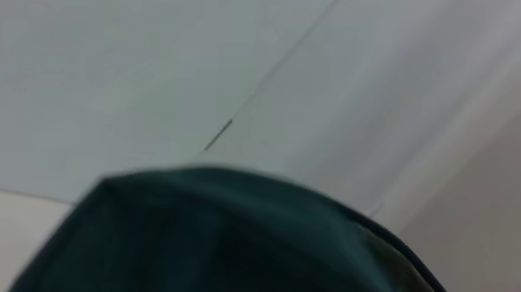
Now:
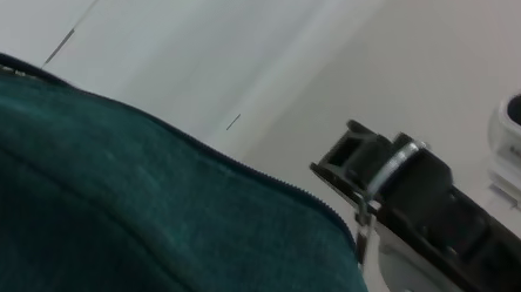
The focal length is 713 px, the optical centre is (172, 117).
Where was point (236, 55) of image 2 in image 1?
[381, 147]
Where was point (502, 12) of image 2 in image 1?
out of view
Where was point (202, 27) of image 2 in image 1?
[348, 119]
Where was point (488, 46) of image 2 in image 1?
out of view
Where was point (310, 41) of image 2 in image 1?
[458, 134]
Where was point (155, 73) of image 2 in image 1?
[301, 162]
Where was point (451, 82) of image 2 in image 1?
out of view
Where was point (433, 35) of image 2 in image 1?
out of view
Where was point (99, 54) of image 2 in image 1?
[251, 144]
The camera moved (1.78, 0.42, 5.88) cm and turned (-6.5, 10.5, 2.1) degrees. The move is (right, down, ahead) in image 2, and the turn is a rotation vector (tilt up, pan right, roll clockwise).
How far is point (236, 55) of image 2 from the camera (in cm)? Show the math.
Same point in image 1: (381, 147)
Lens distortion: small
Corrected for the turn = (381, 147) rotated by (6.5, -10.5, -2.1) degrees = (245, 61)
Shift in x = 245 − 236 = 9 px, too small to triangulate
Depth ≈ 114.2 cm
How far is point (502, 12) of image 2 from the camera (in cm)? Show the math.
Same point in image 1: out of view, so can't triangulate
Depth ≈ 166.9 cm
